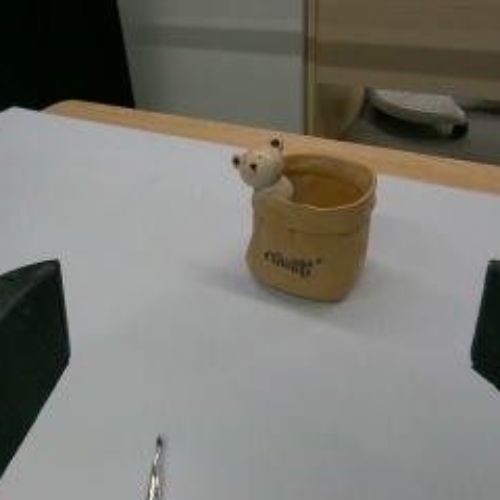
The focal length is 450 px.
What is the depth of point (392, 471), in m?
0.21
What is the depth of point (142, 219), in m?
0.41
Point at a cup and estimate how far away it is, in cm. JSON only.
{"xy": [309, 228], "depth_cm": 26.8}
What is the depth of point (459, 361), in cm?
25.8
